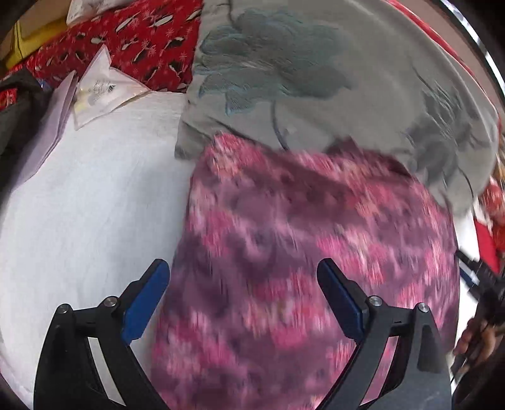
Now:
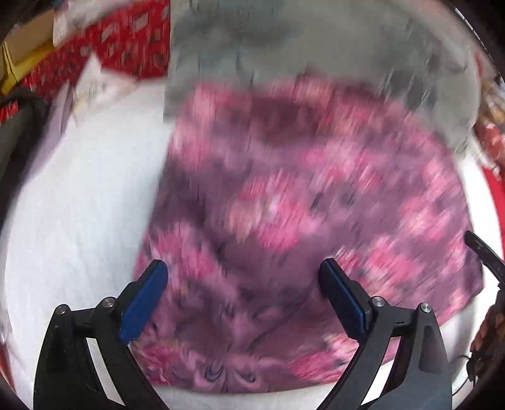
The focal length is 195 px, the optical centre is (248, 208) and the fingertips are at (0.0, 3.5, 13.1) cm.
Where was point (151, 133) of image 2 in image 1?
[160, 166]
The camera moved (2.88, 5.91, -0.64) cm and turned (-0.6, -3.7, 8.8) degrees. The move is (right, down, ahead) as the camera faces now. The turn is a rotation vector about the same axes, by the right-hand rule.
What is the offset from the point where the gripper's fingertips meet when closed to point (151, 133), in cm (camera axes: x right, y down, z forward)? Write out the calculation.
In image 1: (160, 166)
Lens distortion: too large to triangulate
Estimated depth ~ 21.9 cm
Right of the camera ~ -12.7 cm
Down from the camera ~ -9.8 cm
Offset = (right, down, depth) - fingertips = (-12.7, -9.8, 21.9) - (0.0, 3.5, 13.1) = (-12.7, -13.3, 8.8) cm
Would closing now pinch that exact spot? no
